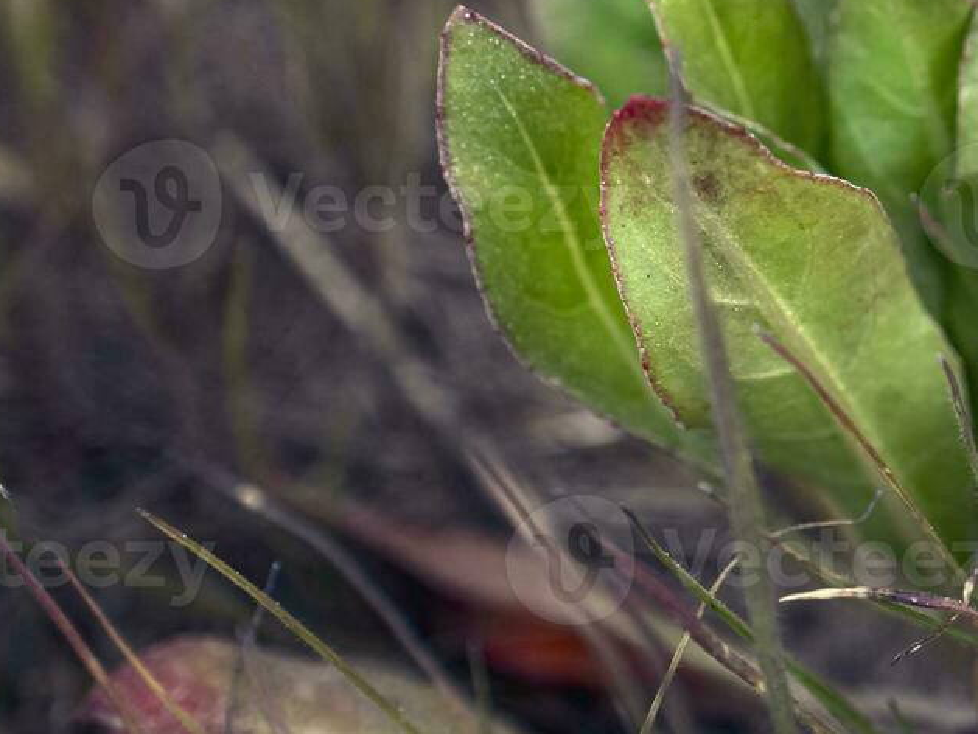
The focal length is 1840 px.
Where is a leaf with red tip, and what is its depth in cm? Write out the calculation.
Pixel: (784, 310)
Edge pixels: (614, 114), (975, 534)
Apparent span = sqrt((975 - 614)**2 + (534 - 114)**2) = 554 px
True span ~ 5.8 cm
Distance from the camera = focal length * true span / apparent span = 1840 * 5.8 / 554 = 19.3 cm
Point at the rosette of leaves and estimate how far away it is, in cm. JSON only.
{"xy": [846, 120], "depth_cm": 21.2}
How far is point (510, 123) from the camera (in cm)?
18.9
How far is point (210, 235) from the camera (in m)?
0.309
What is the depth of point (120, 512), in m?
0.275
